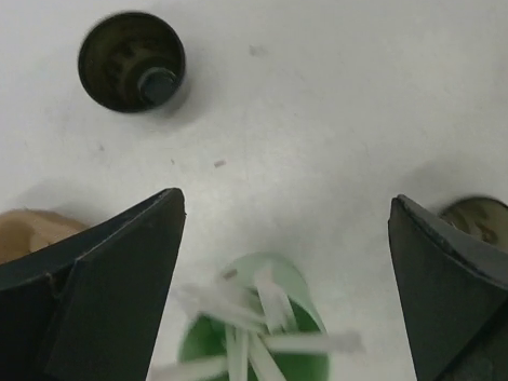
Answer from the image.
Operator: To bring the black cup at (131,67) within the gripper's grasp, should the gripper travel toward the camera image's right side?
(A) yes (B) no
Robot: B
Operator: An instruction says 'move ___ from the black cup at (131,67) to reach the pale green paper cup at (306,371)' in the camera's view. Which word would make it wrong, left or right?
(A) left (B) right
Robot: A
